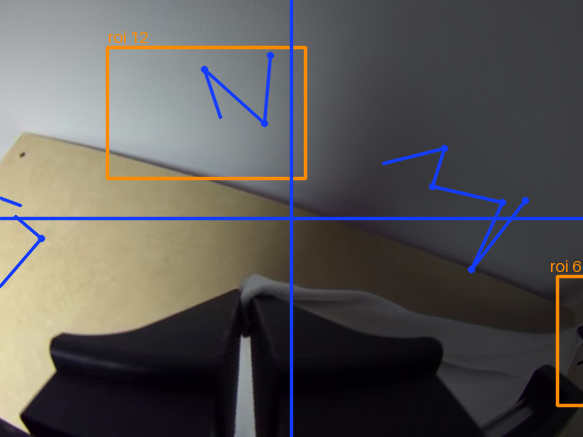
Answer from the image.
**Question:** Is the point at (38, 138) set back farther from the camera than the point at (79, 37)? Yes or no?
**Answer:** yes

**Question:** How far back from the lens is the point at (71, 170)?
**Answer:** 0.175 m

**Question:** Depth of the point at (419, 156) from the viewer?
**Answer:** 0.186 m

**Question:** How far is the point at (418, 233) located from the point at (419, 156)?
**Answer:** 0.106 m

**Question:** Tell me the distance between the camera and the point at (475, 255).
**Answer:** 0.291 m

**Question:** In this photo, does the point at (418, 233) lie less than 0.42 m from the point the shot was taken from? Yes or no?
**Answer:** yes

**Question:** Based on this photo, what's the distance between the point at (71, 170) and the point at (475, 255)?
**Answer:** 0.435 m

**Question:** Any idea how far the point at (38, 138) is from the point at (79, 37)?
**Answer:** 0.132 m

